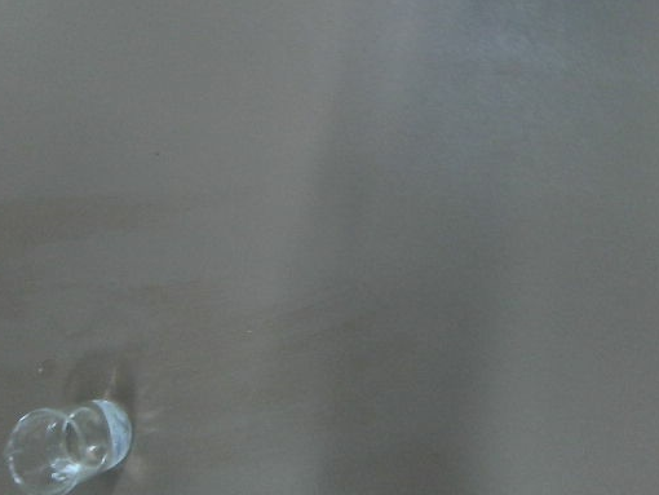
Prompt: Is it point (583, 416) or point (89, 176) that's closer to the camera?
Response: point (583, 416)

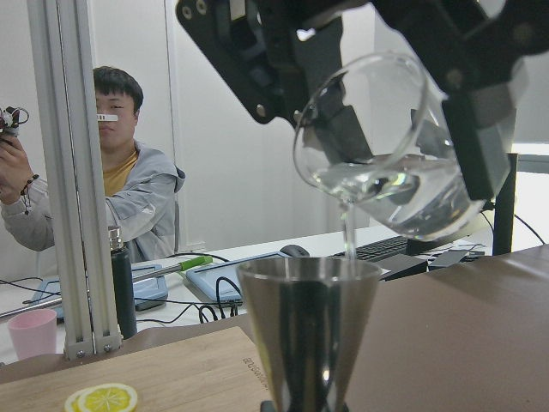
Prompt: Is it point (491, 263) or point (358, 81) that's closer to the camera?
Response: point (358, 81)

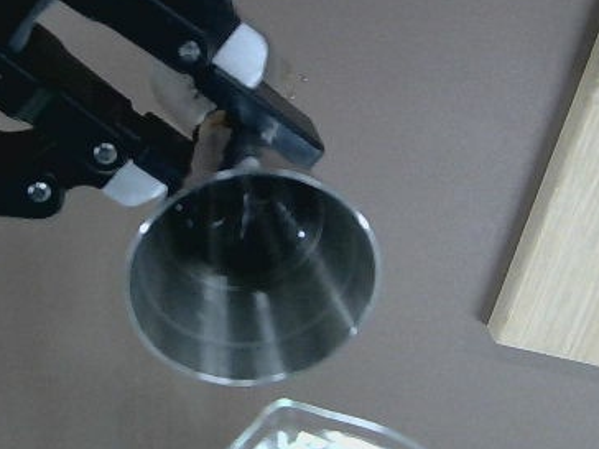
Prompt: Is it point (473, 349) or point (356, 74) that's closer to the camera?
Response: point (356, 74)

